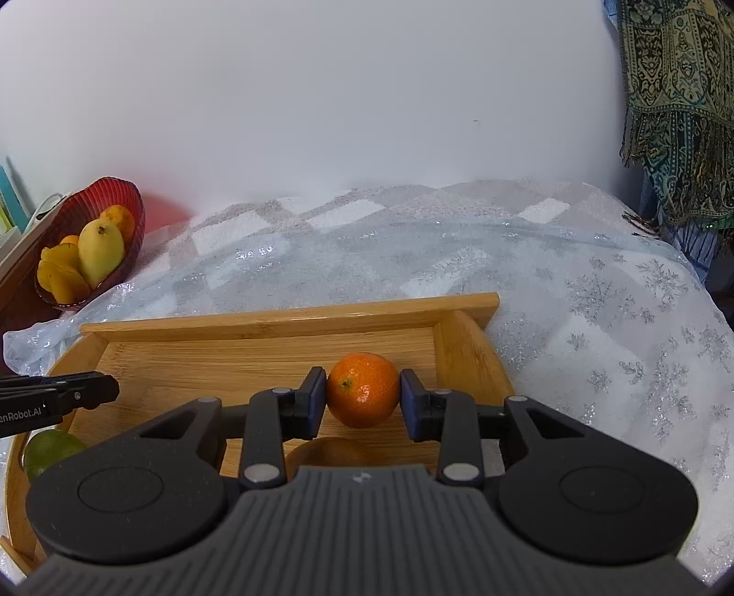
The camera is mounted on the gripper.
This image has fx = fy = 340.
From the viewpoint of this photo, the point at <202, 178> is 48.0 cm away.
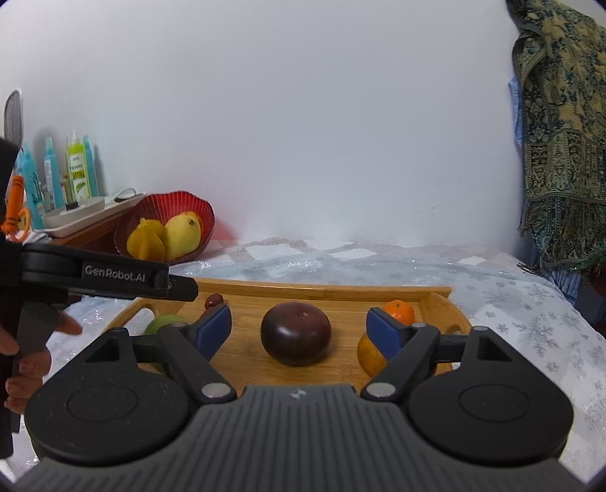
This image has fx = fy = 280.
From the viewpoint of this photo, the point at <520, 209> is 53.7 cm away.
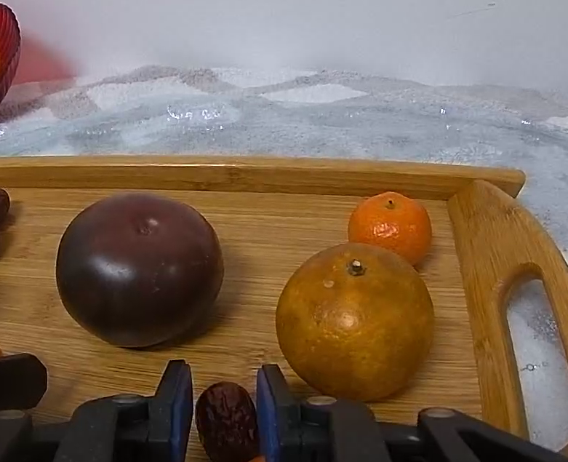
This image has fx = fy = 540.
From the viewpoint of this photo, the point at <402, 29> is 53.2 cm away.
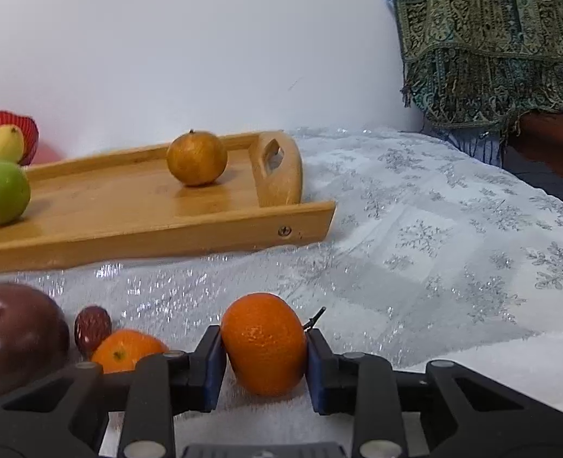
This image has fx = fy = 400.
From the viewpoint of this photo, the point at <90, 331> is 17.7 cm away.
